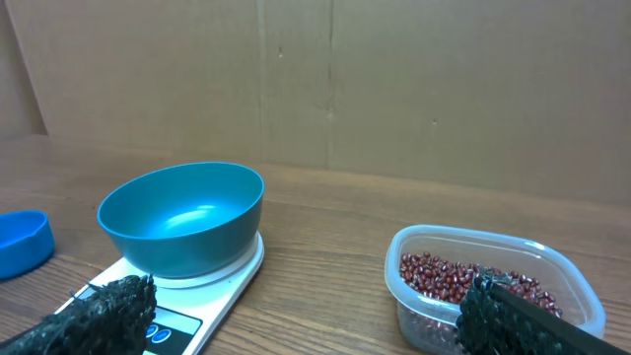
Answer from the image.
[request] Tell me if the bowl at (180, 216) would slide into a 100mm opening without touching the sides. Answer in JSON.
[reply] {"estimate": false}
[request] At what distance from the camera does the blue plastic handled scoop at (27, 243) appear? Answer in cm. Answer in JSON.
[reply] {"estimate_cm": 37}
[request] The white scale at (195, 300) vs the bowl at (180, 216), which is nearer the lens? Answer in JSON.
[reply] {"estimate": "white scale"}
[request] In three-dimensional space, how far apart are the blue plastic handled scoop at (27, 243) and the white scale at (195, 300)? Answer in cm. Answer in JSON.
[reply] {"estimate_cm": 23}
